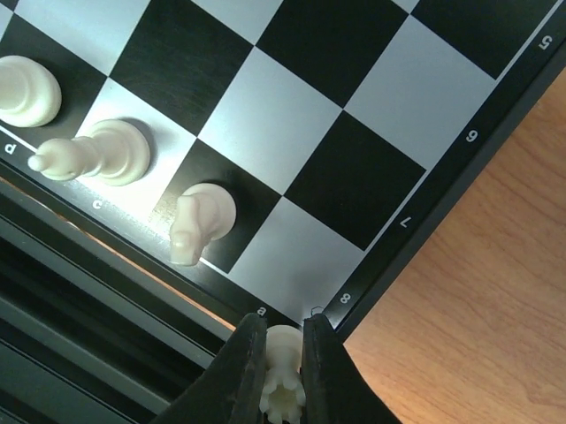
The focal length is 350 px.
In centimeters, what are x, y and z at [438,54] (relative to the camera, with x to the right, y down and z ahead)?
(4.4, -4.5, 9.9)

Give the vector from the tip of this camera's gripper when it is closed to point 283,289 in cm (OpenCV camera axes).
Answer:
(-0.1, -0.8, 1.9)

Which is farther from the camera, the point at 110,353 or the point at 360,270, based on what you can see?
the point at 110,353

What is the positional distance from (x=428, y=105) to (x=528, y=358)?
0.108 m

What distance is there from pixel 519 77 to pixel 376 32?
4.4 centimetres

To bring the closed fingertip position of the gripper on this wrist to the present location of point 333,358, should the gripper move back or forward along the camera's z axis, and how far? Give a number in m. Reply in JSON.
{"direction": "back", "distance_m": 0.030}

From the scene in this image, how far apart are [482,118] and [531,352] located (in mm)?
96

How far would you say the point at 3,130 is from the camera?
0.106 meters

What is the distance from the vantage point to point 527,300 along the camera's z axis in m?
0.129

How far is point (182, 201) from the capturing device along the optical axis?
8.6 centimetres

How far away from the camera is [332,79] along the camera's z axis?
10.1cm

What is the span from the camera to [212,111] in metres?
0.103

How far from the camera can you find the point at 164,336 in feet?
0.473

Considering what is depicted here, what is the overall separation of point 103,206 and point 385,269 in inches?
3.65

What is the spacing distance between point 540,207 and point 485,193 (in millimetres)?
20

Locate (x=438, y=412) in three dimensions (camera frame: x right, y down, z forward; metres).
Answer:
(0.063, 0.081, 0.139)

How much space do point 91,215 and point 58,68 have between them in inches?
1.78

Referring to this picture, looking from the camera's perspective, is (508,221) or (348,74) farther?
(508,221)

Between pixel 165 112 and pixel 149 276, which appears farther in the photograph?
pixel 149 276

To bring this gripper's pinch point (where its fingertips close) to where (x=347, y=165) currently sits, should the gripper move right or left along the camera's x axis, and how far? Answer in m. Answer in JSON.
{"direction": "right", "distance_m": 0.018}

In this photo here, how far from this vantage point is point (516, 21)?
0.316 ft

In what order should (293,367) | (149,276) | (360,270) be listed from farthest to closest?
(149,276)
(360,270)
(293,367)

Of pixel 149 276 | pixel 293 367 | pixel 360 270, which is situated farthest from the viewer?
pixel 149 276

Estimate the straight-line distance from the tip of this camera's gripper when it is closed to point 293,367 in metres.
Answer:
0.009

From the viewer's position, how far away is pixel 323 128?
0.104 meters

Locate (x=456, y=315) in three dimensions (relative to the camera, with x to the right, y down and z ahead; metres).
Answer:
(0.066, 0.040, 0.131)

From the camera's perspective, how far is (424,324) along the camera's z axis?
0.433 ft
